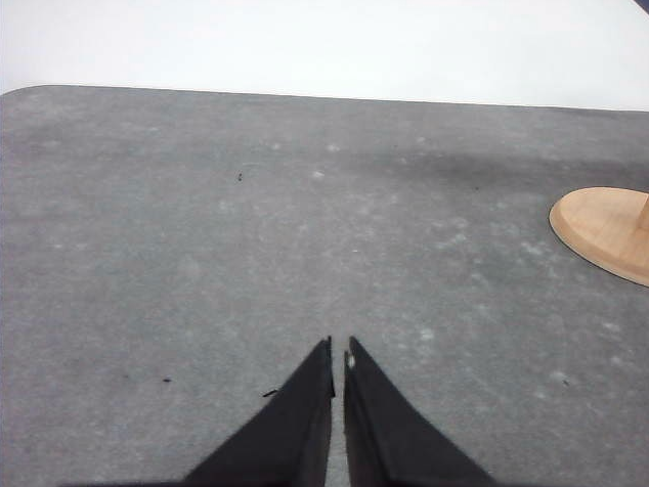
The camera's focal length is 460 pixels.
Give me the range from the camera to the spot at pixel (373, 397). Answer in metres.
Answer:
0.094
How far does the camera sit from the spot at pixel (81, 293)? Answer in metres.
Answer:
0.309
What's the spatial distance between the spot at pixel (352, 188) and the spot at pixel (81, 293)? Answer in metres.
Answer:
0.249
